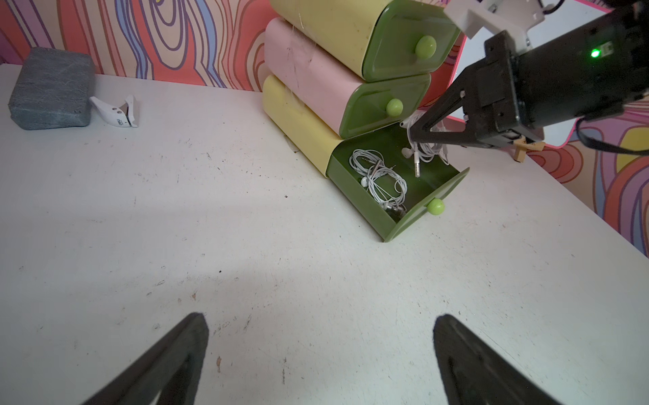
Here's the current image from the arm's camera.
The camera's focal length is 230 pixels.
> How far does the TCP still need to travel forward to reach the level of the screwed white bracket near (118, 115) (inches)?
10.8 in
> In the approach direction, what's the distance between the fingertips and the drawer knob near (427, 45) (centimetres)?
25.0 cm
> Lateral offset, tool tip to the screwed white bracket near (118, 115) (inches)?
left by 11.6 in
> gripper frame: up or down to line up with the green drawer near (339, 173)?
down
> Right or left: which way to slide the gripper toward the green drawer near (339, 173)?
right
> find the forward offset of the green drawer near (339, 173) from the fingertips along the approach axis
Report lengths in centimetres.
24.7 cm
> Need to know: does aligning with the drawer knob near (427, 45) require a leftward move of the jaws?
no
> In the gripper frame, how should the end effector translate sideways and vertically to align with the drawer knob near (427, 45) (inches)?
right by 4.7 in / up by 4.7 in
